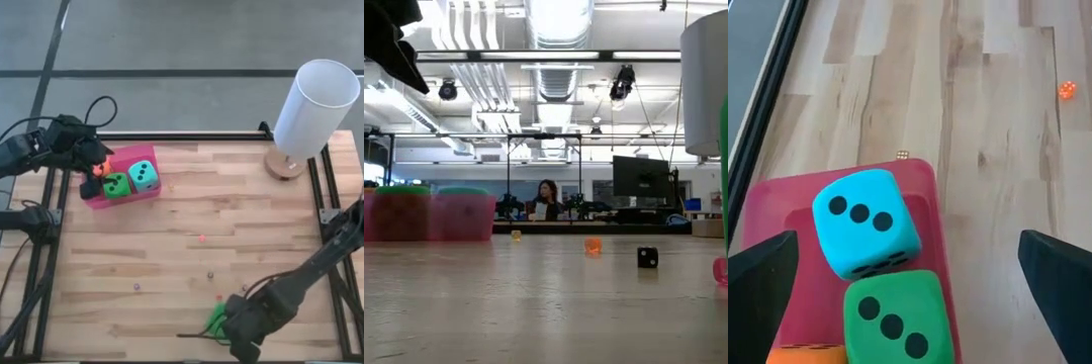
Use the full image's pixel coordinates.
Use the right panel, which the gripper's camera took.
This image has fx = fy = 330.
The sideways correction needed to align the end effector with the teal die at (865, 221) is 1.0 in to the left.
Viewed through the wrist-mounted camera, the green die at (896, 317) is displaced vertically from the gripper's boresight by 4.7 in down.
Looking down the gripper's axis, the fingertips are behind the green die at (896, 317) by 3.9 in.
